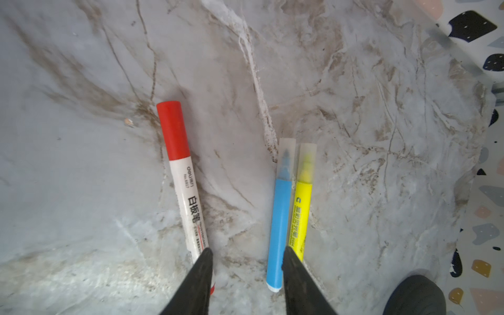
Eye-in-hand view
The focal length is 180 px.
### Where do I need to move, side to side and up and down, to be pointing at the translucent pen cap at <287, 142> in cm? No need to be exact.
3 centimetres right / 3 centimetres up

### How far is it, along the gripper's heading, from the fingertips to the translucent pen cap at <287, 142> in cm? No need to be exact.
approx. 8 centimetres

